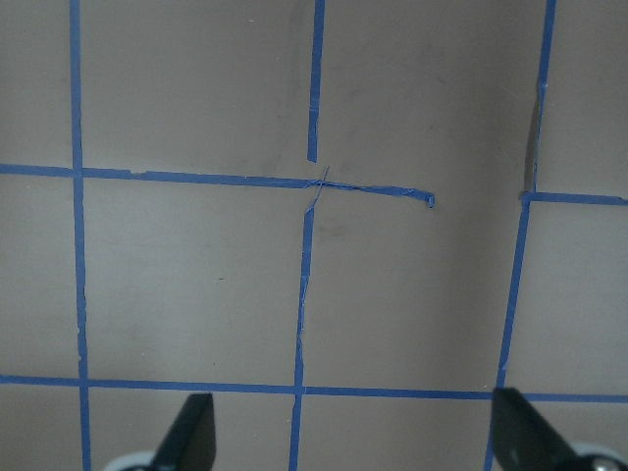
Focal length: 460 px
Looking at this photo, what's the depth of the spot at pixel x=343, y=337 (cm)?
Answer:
51.8 centimeters
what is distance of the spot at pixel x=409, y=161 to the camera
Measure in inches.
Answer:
19.1 inches
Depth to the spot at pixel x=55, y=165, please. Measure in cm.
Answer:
47.3 centimeters
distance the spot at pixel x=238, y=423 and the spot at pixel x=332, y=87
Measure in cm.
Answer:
39.1 centimeters
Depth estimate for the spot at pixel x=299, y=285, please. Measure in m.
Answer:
0.505 meters
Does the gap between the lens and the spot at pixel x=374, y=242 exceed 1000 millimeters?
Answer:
no
